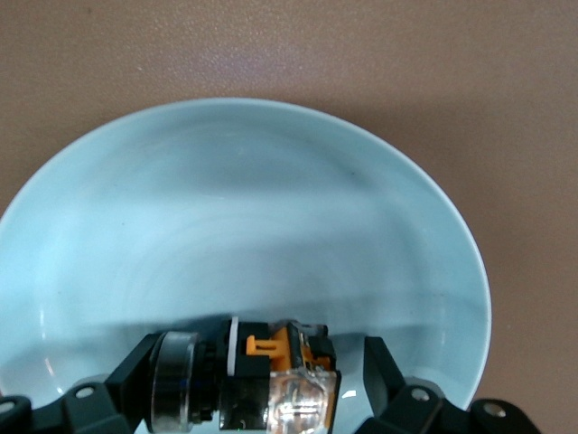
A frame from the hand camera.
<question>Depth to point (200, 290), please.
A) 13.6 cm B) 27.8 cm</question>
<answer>A</answer>
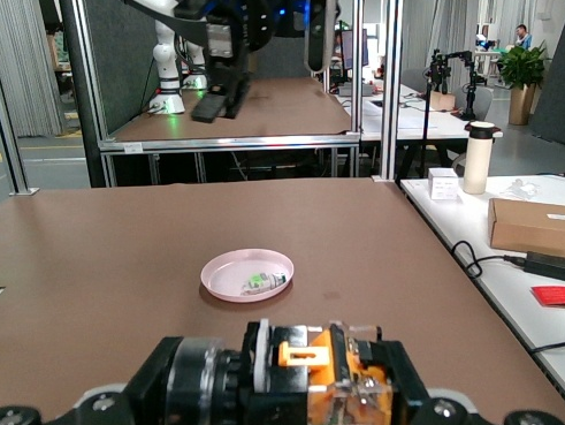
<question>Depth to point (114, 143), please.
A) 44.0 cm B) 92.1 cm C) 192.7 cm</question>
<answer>C</answer>
